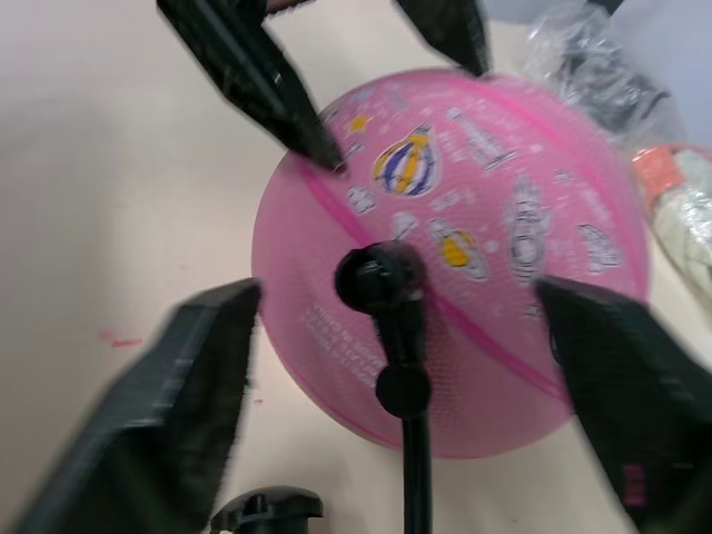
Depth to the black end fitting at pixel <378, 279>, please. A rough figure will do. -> Close to 4 inches.
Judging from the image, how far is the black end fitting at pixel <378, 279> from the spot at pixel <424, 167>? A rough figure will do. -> My estimate is 2 inches.
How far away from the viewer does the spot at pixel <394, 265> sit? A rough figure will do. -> Depth: 4 inches.
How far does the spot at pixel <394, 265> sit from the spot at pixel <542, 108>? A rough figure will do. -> approx 4 inches
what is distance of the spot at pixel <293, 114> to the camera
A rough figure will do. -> Approximately 5 inches.
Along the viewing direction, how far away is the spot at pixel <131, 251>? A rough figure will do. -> The spot at pixel <131, 251> sits about 11 inches away.
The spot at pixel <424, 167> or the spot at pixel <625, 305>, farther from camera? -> I'd go with the spot at pixel <424, 167>.
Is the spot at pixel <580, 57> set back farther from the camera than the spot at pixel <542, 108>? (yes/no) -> Yes.
